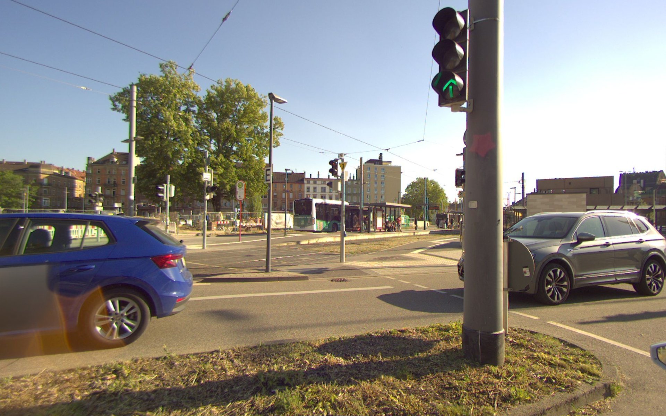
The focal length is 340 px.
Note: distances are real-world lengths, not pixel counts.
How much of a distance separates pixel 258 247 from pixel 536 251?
13382mm

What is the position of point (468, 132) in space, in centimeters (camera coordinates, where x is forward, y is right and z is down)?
(327, 127, -72)

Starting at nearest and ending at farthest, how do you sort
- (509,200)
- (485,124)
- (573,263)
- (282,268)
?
(485,124), (573,263), (282,268), (509,200)

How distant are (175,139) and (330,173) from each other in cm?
3557

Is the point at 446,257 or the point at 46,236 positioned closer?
the point at 46,236

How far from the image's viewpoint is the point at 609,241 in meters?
6.61

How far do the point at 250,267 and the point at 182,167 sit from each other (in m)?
36.4

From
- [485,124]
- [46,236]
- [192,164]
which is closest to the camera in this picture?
[485,124]

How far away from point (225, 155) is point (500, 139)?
4947 cm

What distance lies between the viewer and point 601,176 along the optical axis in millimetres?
47365

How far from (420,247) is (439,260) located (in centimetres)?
394

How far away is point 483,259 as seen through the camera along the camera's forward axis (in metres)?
3.14

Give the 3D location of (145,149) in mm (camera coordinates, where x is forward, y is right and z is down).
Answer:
(42048, -23419, -7270)

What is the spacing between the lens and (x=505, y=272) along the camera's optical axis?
402 cm

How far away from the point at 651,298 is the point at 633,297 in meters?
0.27

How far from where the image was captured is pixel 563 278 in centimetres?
614

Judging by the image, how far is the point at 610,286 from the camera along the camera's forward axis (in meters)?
7.57

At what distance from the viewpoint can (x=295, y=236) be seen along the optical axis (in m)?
22.0

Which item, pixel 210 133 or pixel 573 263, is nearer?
pixel 573 263

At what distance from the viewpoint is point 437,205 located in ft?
154

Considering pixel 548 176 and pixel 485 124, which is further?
pixel 548 176

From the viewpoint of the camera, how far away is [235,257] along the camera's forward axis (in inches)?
494

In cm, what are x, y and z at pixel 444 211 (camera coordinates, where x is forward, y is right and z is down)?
(6544, 2086, 16)
